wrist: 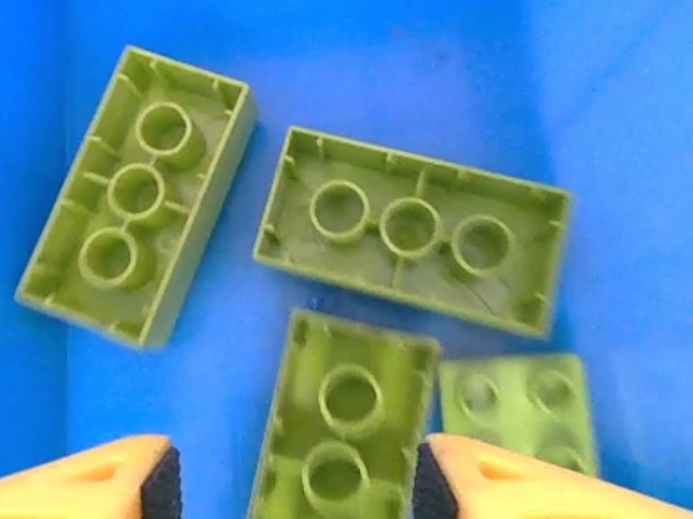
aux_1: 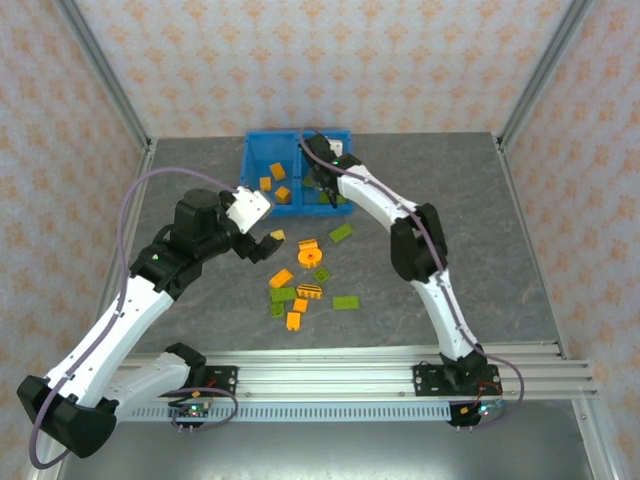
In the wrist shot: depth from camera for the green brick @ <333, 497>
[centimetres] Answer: About 14.6 centimetres.
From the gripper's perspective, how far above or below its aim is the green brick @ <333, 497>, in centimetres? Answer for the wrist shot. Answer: It's 4.7 centimetres down.
